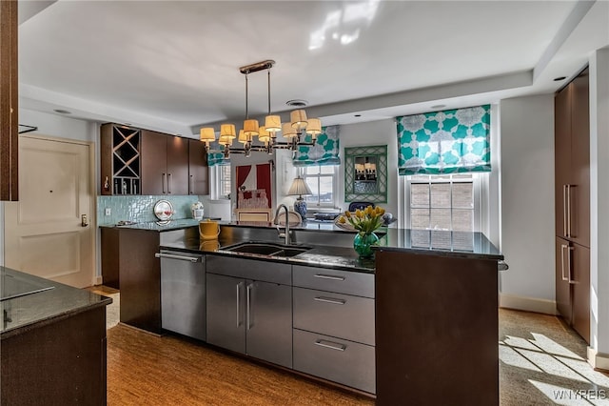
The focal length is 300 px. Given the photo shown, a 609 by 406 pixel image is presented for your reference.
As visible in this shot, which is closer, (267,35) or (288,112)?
(267,35)

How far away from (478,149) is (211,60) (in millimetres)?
3301

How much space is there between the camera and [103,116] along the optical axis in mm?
4145

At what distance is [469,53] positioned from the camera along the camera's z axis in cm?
269

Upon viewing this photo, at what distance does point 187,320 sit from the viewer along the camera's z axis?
262 cm

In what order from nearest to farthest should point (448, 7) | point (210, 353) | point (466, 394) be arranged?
point (466, 394)
point (448, 7)
point (210, 353)

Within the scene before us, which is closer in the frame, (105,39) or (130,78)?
(105,39)

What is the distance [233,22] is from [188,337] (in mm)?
2588

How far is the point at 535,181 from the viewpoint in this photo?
3.37m

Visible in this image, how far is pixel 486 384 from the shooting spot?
1624mm

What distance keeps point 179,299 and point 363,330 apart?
1.67 m

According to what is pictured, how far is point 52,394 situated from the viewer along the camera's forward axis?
1170mm

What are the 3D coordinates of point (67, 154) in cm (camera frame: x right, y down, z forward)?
(-330, -67, 420)

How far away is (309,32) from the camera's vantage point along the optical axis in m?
2.30

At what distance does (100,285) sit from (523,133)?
6010 millimetres

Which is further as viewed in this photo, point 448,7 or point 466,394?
point 448,7

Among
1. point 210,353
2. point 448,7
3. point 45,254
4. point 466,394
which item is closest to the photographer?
point 466,394

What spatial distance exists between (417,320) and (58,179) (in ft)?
15.6

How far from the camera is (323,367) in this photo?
2.03m

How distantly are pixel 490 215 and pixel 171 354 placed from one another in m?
3.88

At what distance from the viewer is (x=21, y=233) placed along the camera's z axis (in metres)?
3.78

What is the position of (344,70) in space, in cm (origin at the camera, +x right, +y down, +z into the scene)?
(40, -132, 301)

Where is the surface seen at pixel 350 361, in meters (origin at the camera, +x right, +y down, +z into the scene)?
(0.30, 1.02, 1.94)
